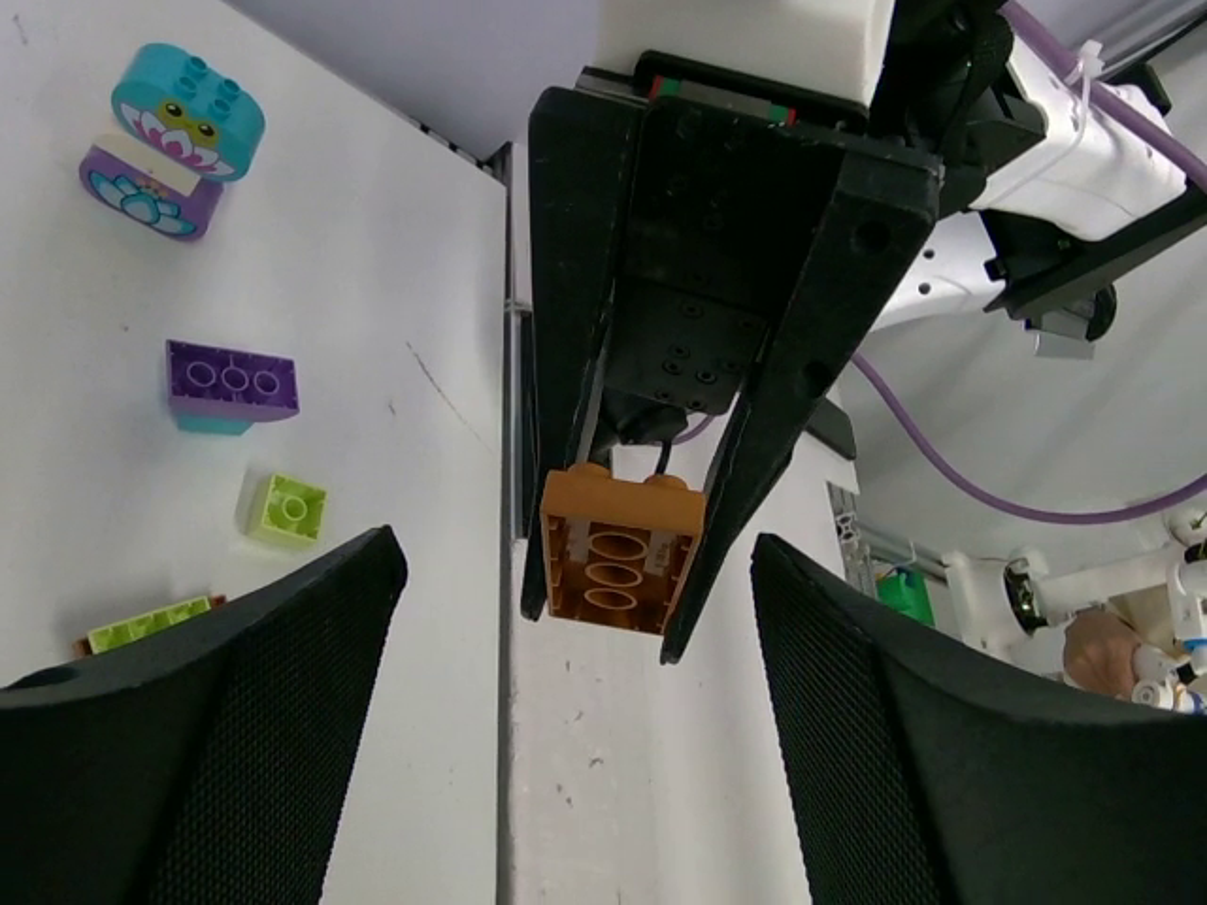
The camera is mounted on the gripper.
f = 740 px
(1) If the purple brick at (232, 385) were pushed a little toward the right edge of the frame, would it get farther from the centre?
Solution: No.
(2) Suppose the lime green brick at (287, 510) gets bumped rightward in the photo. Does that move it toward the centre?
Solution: Yes.
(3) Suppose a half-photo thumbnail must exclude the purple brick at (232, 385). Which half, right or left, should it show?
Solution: Right.
